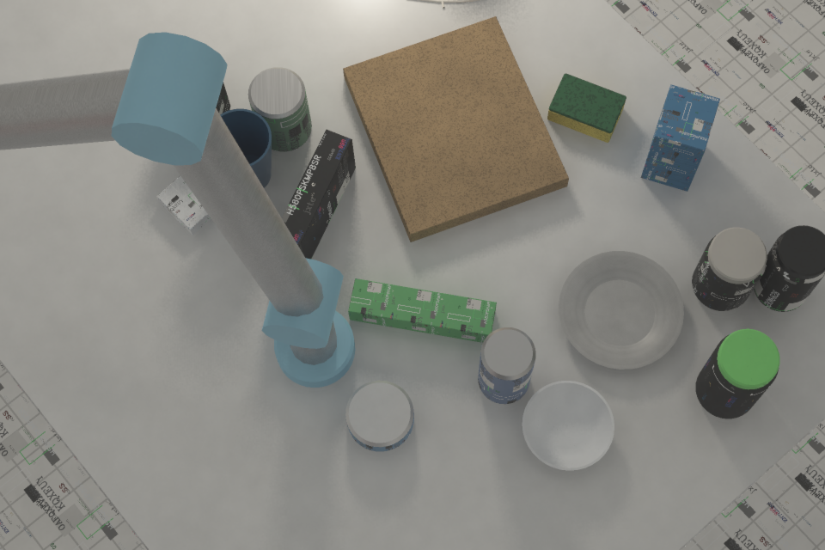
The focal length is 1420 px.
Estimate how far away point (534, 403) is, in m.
1.776
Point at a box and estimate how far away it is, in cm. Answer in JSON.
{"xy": [680, 137], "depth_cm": 177.4}
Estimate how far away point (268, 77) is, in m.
1.834
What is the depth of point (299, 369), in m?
1.780
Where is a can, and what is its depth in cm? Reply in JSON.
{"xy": [380, 416], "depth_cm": 175.8}
